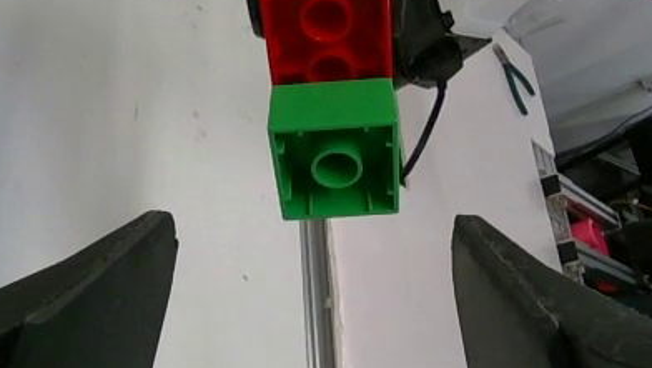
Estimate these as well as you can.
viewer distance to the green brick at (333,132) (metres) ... 0.17
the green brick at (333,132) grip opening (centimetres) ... 3
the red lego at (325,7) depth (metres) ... 0.16
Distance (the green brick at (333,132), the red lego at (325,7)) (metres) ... 0.03
